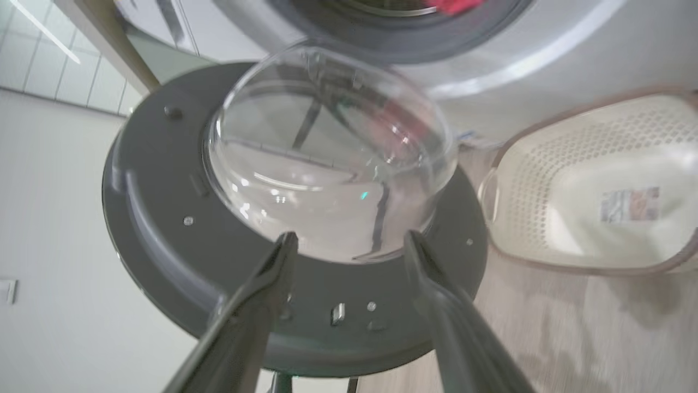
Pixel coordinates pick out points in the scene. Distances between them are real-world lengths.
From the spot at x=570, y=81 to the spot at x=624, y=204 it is 241 millimetres.
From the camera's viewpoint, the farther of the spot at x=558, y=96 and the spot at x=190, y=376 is the spot at x=558, y=96.
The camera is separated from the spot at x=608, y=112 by 372 millimetres.
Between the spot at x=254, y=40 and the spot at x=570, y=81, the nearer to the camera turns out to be the spot at x=570, y=81.
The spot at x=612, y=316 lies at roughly 434 millimetres from the camera.
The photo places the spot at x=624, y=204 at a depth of 446 millimetres.
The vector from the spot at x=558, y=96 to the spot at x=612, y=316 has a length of 380 millimetres.
